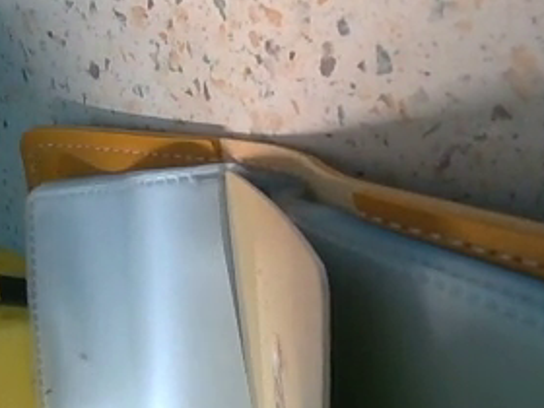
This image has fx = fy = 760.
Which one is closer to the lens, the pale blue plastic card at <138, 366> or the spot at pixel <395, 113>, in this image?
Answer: Looking at the pale blue plastic card at <138, 366> and the spot at pixel <395, 113>, what sits nearer the lens is the spot at pixel <395, 113>.
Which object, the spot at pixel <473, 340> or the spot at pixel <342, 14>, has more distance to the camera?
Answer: Between the spot at pixel <473, 340> and the spot at pixel <342, 14>, the greater distance from the camera belongs to the spot at pixel <342, 14>.
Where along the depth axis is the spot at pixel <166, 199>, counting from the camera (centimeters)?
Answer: From the viewpoint of this photo, the spot at pixel <166, 199> is 12.9 centimetres away.
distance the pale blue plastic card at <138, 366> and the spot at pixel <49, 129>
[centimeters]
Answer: The distance separating the pale blue plastic card at <138, 366> and the spot at pixel <49, 129> is roughly 5.3 centimetres.
